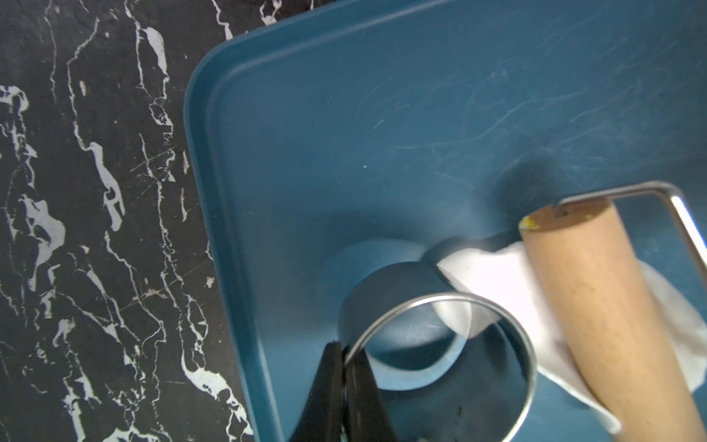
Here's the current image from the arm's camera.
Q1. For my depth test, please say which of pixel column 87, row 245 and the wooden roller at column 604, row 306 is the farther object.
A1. Pixel column 87, row 245.

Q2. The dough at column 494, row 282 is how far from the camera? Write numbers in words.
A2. Five inches.

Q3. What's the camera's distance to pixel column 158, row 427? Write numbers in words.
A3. Six inches.

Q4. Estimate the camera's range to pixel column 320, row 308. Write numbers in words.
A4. Six inches.

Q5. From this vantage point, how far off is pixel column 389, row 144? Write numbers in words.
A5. Five inches.

